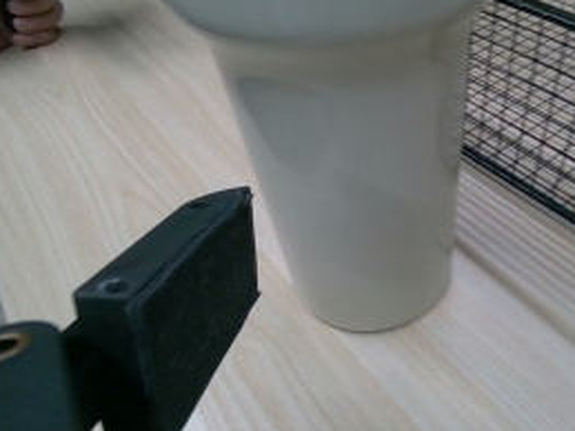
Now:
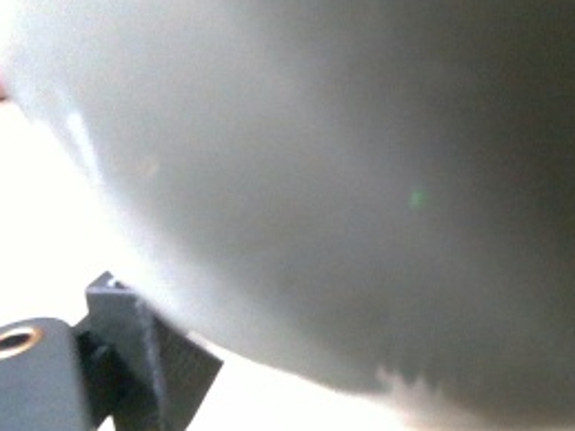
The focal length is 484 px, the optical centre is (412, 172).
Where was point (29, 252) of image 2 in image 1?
[58, 157]
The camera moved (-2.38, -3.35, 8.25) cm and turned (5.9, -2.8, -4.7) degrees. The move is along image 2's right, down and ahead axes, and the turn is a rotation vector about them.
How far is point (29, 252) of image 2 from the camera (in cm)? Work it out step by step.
Match in image 1: (58, 157)
Lens distortion: small
Without the rotation = (58, 157) rotated by (-5.9, 2.8, 4.7) degrees = (94, 179)
Disparity in y = 179 - 252 = -73 px
Pixels from centre = 179 - 172 = 7 px
Depth = (focal length · move down - pixels from centre · move ahead) / disparity = (484 · (-3.35) - 7 · 8.25) / (-73) = (-1621.4 - 57.75) / (-73) = -1679.15 / (-73) = 23.0 cm
